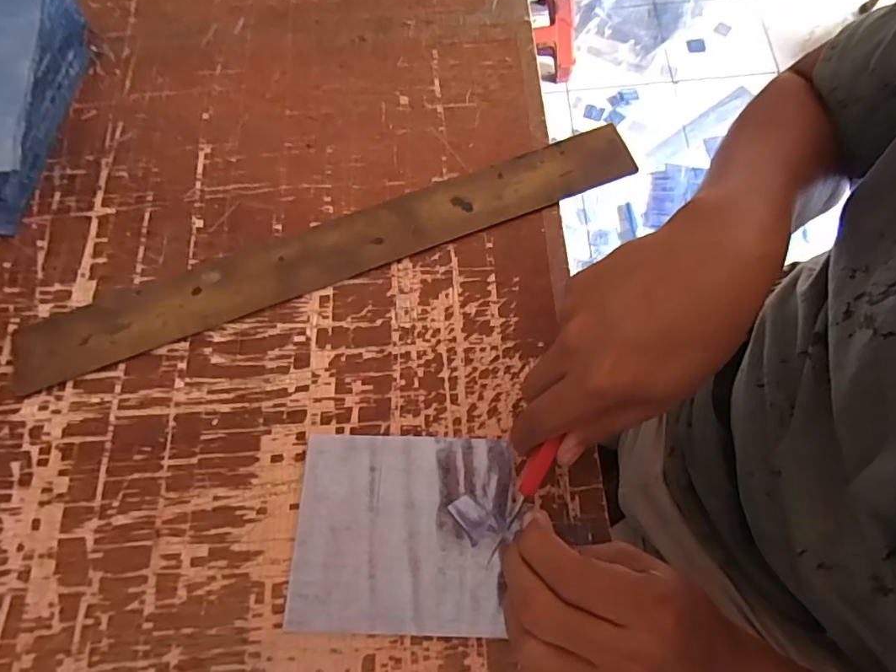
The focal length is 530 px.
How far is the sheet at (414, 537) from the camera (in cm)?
31.0
